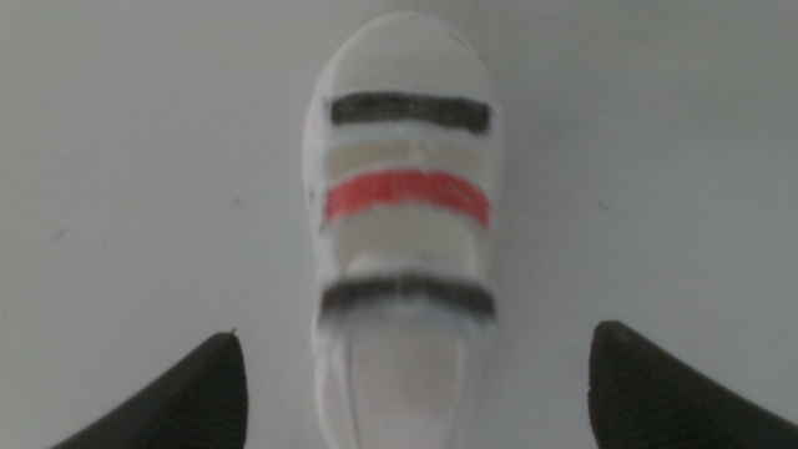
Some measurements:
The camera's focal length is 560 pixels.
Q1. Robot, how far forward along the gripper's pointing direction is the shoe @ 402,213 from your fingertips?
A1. About 3.8 centimetres.

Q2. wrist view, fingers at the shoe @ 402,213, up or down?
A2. Up.

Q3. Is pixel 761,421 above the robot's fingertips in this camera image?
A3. No.

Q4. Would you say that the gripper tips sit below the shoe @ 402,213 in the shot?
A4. Yes.

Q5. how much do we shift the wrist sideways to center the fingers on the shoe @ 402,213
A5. Left 0.4 centimetres.

